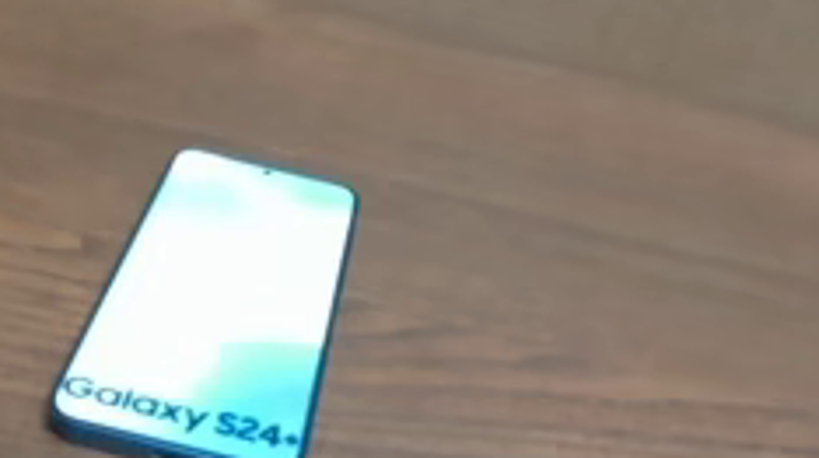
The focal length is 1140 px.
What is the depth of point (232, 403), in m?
0.332
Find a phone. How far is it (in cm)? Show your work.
Position in the image: (197, 365)
Edges: (105, 287), (326, 342)
Apparent size = √((326 - 105)² + (342 - 287)²) = 228 px
Real size ≈ 7.2 cm
Distance from the camera = focal length × real size / apparent size = 1140 × 7.2 / 228 = 36.0 cm
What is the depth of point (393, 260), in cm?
42.7
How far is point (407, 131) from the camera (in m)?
0.517
